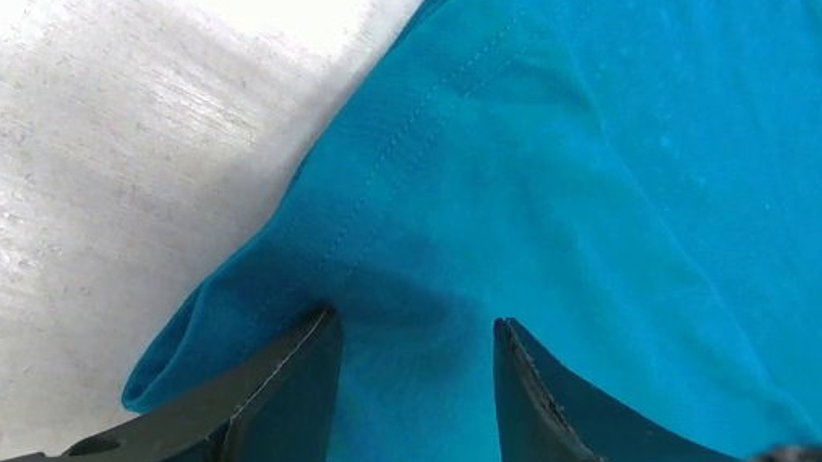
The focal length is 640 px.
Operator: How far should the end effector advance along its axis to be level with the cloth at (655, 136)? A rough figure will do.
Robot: 7 cm.
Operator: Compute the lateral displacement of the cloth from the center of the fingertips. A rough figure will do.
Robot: 7 cm right.
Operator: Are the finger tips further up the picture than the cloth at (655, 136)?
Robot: No.
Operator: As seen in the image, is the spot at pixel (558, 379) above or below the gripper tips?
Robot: Below.
